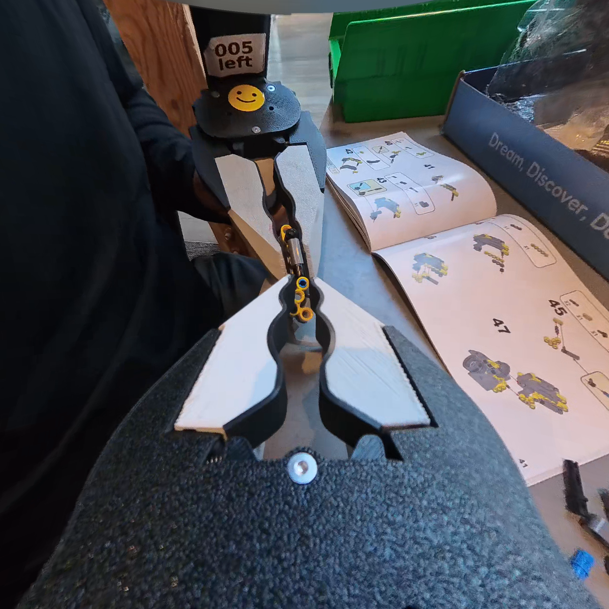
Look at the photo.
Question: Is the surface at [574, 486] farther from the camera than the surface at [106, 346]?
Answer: No

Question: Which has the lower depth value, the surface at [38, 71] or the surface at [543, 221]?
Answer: The surface at [38, 71]

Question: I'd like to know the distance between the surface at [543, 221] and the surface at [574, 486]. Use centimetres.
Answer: Approximately 21.4cm

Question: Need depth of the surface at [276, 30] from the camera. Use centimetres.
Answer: Approximately 341.5cm

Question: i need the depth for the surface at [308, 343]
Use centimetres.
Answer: Approximately 19.1cm

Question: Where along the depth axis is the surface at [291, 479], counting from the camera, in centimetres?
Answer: Approximately 5.0cm

